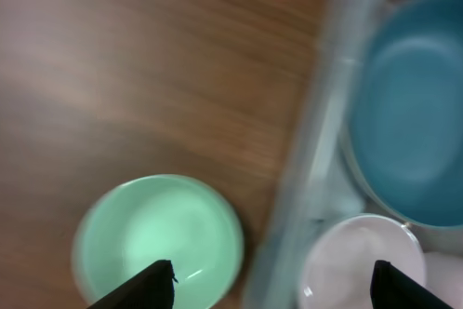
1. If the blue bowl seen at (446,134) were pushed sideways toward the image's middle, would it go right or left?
Left.
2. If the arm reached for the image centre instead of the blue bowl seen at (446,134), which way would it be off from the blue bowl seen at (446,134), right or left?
Left.
